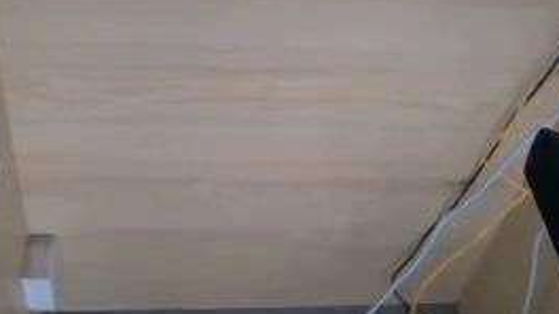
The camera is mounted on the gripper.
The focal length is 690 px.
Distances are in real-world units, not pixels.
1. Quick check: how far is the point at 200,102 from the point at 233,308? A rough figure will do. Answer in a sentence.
That's roughly 46 centimeters.
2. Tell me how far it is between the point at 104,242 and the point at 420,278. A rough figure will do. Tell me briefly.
55 centimeters
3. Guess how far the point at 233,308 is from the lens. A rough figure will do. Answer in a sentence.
I'd say 121 centimeters.
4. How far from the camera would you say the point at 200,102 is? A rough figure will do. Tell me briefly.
Close to 89 centimeters.
